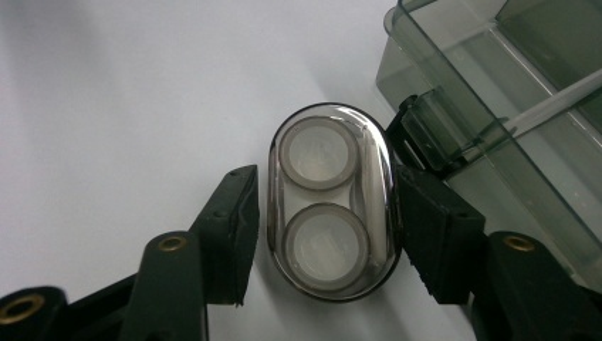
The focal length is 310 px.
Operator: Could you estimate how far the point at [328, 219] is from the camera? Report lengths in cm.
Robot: Roughly 8.3 centimetres
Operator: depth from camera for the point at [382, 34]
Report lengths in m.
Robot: Roughly 0.139 metres
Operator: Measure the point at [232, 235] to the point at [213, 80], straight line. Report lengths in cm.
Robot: Roughly 8.6 centimetres
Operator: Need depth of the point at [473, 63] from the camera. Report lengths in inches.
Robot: Roughly 5.2 inches
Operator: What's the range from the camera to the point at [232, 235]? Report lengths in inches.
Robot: Roughly 2.7 inches
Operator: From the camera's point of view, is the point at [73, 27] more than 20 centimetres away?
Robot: No
